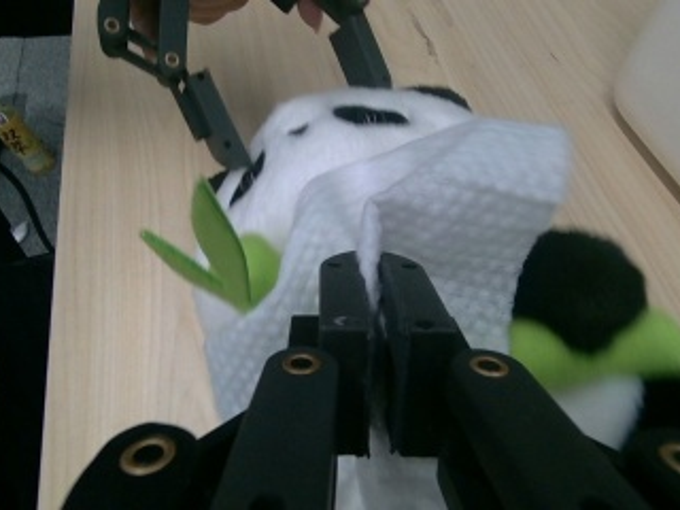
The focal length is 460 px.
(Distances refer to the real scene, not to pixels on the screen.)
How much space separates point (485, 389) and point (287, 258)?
6.1 centimetres

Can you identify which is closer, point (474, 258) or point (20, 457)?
point (474, 258)

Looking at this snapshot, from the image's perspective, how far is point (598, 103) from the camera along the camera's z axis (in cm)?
30.9

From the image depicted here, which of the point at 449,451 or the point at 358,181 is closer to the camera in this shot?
the point at 449,451

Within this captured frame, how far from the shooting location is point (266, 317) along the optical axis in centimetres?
11.1

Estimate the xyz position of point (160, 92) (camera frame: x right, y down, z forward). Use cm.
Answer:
(-12.7, -11.4, 31.8)

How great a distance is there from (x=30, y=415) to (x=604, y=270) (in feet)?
1.161

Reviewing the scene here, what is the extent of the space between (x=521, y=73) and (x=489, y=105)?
4.1 centimetres

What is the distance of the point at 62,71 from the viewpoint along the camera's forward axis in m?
1.329

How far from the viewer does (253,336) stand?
11.4 centimetres

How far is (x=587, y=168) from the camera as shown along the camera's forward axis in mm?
281

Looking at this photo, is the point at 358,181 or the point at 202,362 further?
the point at 202,362

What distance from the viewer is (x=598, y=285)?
113 millimetres

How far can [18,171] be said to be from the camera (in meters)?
1.148

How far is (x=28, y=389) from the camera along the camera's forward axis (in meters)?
0.314

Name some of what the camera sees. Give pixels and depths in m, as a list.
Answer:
- wet wipe (449, 213): 0.099 m

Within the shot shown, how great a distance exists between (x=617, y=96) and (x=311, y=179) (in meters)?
0.251

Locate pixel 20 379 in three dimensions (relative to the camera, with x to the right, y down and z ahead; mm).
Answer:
(-227, 88, 316)
